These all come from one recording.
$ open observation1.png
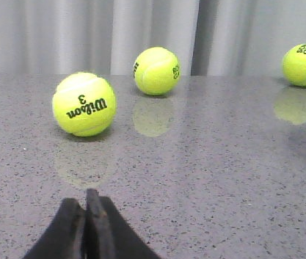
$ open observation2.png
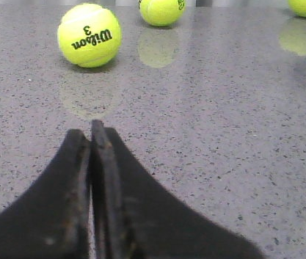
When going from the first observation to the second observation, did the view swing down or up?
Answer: down
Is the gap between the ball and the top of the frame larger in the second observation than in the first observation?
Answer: no
